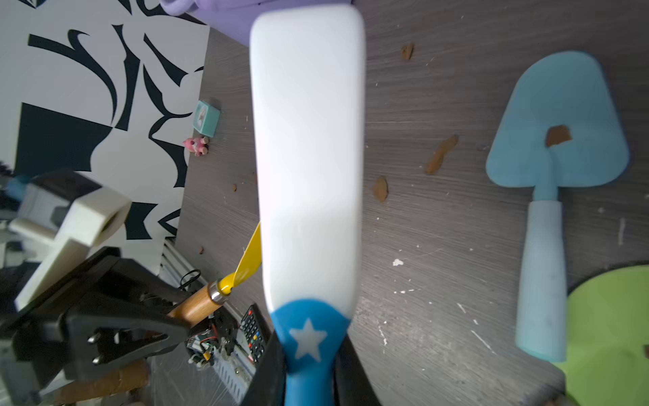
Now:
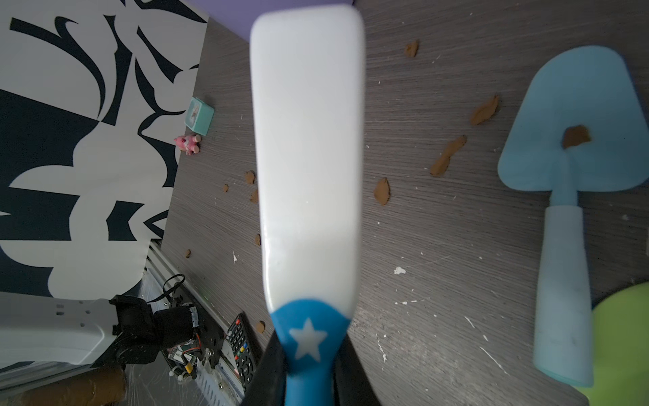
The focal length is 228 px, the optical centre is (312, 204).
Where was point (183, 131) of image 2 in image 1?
[191, 133]
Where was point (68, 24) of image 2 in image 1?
[80, 37]
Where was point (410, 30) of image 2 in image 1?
[405, 33]
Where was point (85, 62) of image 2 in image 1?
[97, 71]
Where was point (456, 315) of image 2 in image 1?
[449, 302]
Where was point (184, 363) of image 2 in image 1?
[202, 352]
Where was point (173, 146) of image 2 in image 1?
[182, 148]
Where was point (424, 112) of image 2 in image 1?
[418, 113]
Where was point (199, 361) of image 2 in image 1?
[216, 349]
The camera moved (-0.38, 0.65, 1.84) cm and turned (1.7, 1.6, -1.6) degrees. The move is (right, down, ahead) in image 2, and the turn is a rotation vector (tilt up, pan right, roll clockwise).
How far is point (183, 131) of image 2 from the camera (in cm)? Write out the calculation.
Same point in image 1: (191, 133)
Lens distortion: small
Without the rotation = (191, 133) rotated by (-1.7, -1.6, 1.6) degrees = (186, 136)
Disparity in y = 136 - 131 = 5 px, too small to triangulate
Depth ≈ 60.1 cm
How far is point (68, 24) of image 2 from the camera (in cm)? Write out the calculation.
Same point in image 1: (80, 37)
Lens distortion: small, but non-square pixels can throw off triangulation
Depth ≈ 43.4 cm
